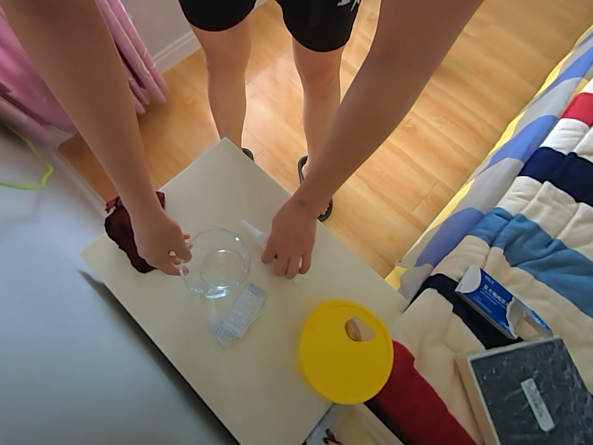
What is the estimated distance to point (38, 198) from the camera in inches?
23.35

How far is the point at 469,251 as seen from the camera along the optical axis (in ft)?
1.669

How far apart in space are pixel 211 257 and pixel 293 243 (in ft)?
0.562

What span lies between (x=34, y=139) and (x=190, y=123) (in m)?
0.522

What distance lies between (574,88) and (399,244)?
629 mm

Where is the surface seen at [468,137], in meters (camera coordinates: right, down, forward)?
(0.782, -0.389, 1.213)

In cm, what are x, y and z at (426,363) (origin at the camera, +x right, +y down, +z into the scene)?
(19.2, 20.8, 39.3)

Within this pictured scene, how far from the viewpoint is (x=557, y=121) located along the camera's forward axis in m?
0.651

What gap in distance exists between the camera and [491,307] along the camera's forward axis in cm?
45.0

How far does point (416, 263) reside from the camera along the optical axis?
2.000 feet

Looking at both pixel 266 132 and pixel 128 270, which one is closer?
pixel 128 270

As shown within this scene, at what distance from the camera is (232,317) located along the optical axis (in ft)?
1.515

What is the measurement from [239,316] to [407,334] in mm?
275

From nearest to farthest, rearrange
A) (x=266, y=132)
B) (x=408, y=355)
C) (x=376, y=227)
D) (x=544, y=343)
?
(x=408, y=355) < (x=544, y=343) < (x=376, y=227) < (x=266, y=132)

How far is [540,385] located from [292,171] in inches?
35.12

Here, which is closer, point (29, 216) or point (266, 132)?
point (29, 216)

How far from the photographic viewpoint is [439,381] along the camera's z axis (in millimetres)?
385

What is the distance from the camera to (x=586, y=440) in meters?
0.375

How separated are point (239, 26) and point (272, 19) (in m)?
0.612

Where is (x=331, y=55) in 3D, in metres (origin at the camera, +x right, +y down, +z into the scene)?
(0.082, -0.388, 0.620)

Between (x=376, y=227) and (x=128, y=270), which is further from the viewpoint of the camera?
(x=376, y=227)

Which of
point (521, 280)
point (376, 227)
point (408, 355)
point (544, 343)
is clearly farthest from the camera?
point (376, 227)

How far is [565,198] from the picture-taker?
55.7 centimetres
